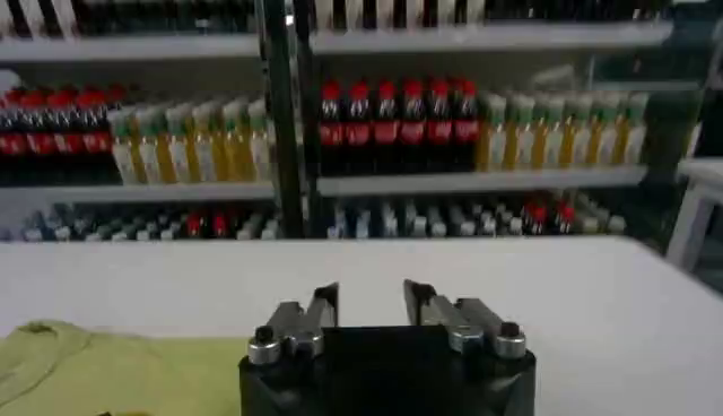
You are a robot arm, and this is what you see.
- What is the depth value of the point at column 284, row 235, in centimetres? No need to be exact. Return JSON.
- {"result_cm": 108}
